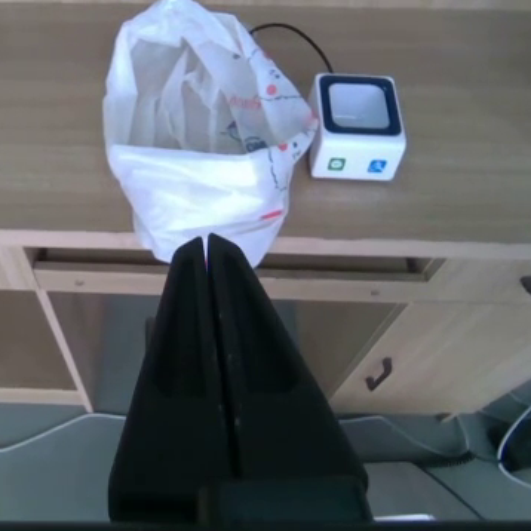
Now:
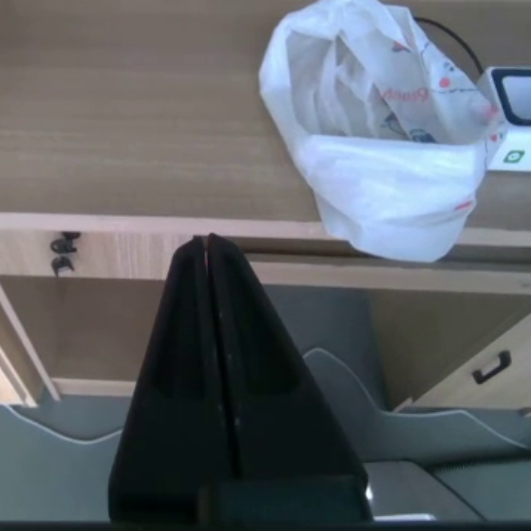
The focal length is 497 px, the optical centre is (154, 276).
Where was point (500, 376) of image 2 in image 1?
[388, 382]
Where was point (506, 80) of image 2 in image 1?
[333, 88]
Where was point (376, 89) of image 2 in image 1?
[222, 96]
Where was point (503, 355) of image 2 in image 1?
[386, 361]
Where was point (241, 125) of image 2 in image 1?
[81, 134]
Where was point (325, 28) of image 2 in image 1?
[166, 37]
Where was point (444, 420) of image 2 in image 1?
[359, 426]
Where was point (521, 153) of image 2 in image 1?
[342, 161]
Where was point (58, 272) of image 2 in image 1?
out of view
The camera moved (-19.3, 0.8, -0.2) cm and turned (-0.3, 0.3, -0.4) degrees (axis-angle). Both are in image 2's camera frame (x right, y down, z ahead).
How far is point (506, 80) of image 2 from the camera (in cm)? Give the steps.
Match in image 1: (333, 88)
Lens distortion: small
Corrected for the turn = (333, 88) rotated by (0.3, -0.3, 0.4) degrees = (332, 87)
Disparity in x = 332 - 506 = -174 px
Pixels from centre = 332 - 154 = 178 px
Depth = (focal length * move right - pixels from centre * move ahead) / disparity = (497 * (-19.3) - 178 * (-0.2)) / (-174) = (-9592.1 - (-35.6)) / (-174) = -9556.5 / (-174) = 54.9 cm
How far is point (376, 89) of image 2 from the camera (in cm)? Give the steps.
Match in image 1: (222, 96)
Lens distortion: small
Corrected for the turn = (222, 96) rotated by (0.3, -0.3, 0.4) degrees = (221, 94)
Disparity in x = 221 - 376 = -155 px
Pixels from centre = 221 - 154 = 67 px
Depth = (focal length * move right - pixels from centre * move ahead) / disparity = (497 * (-19.3) - 67 * (-0.2)) / (-155) = (-9592.1 - (-13.4)) / (-155) = -9578.7 / (-155) = 61.8 cm
